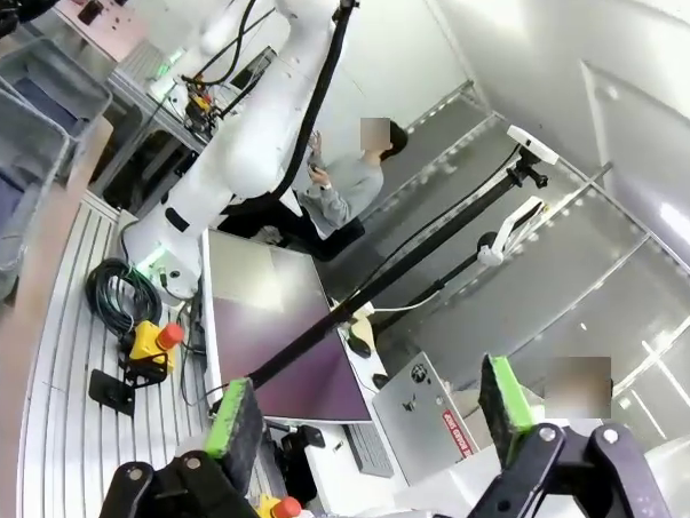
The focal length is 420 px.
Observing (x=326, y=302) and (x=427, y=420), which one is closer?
(x=427, y=420)

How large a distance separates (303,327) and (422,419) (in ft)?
1.288

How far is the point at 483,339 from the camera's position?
8.196ft

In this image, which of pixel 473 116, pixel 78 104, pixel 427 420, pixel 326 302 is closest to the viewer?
pixel 78 104

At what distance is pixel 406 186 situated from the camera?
346.3 centimetres

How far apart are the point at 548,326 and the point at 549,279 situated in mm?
308

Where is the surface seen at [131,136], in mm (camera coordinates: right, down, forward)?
(-936, -540, 1601)

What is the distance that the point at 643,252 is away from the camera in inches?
85.45

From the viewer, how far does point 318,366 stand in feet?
3.008

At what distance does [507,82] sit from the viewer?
114.64 inches

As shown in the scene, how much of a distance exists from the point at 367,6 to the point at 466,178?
1607 millimetres

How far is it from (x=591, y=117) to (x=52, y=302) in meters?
2.729

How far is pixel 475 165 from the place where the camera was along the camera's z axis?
3.182 metres

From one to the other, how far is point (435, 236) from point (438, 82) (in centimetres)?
348.8

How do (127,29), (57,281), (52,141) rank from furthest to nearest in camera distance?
(127,29), (57,281), (52,141)

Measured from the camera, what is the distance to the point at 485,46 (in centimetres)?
280.7

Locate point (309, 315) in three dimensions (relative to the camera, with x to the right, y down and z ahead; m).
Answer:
(-0.093, 0.146, 1.073)

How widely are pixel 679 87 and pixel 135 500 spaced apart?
2071 mm

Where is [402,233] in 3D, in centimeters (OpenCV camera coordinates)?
(45.2, -20.0, 326.1)

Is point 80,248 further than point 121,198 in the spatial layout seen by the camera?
No

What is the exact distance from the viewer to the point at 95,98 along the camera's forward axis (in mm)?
705

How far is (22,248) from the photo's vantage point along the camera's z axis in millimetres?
298

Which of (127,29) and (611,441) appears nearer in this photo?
(611,441)
